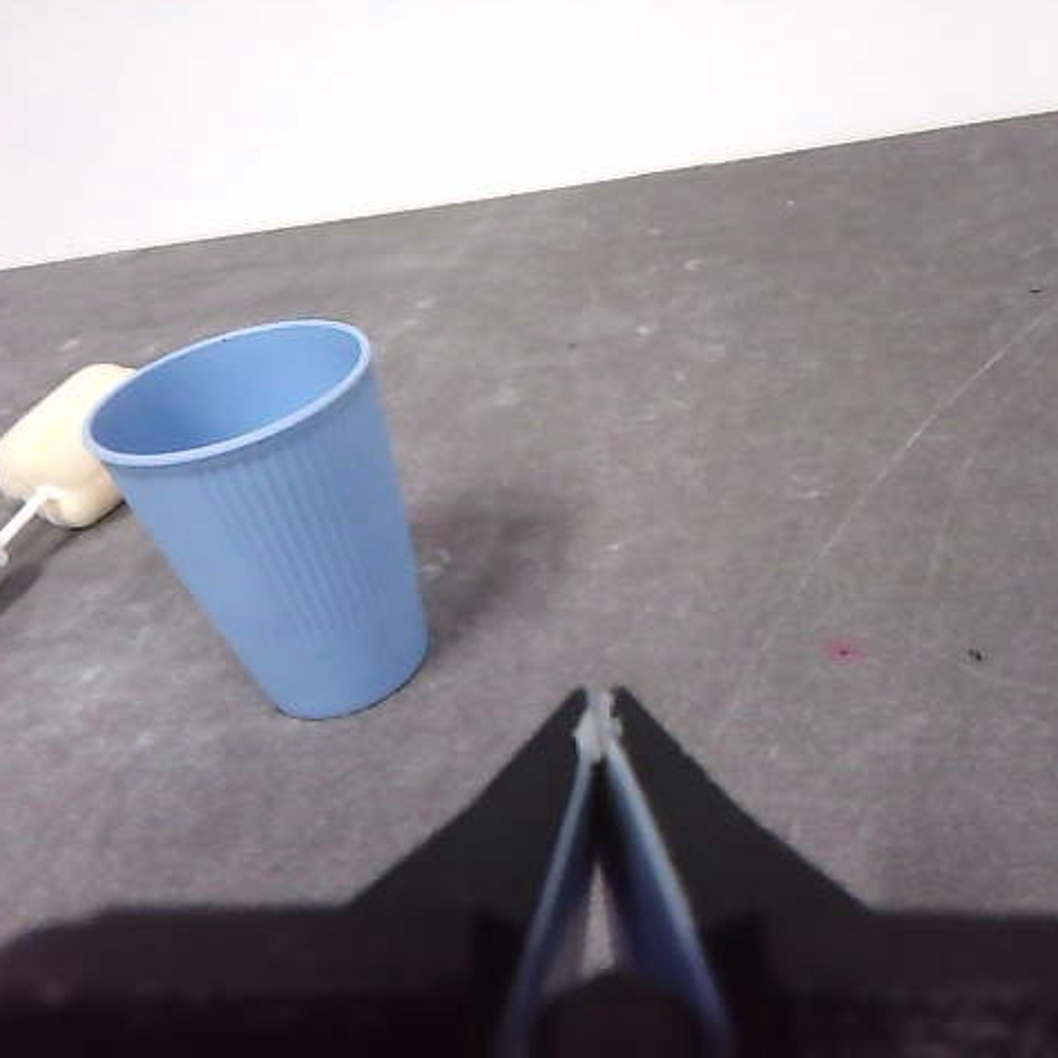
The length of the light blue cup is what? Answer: 0.122 meters
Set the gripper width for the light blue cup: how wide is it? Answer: 0.069 meters
